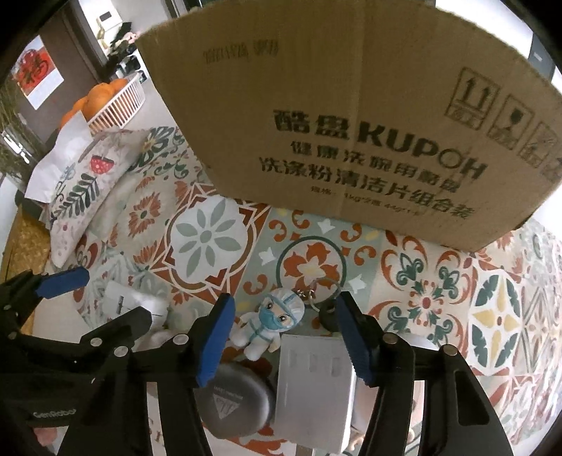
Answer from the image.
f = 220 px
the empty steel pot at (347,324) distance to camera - Empty steel pot not visible
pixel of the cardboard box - (351,140)
